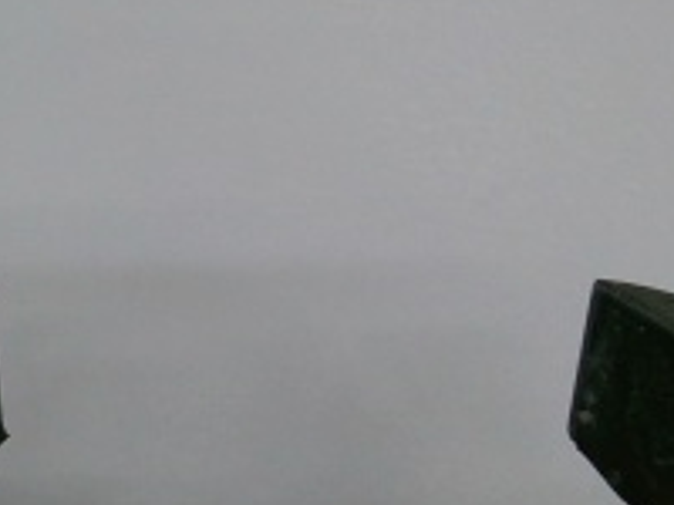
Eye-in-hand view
If you measured straight from the surface at <628, 146> to the surface at <146, 281> with a ruler, what would you get?
a. 9.3 centimeters
b. 5.6 centimeters
c. 15.6 centimeters
c
Please report the distance between the lens and the surface at <628, 146>.
a. 100.5 centimeters
b. 24.5 centimeters
c. 49.6 centimeters
b
Depth of the surface at <517, 385> from the viewer?
a. 17.5 centimeters
b. 34.0 centimeters
a
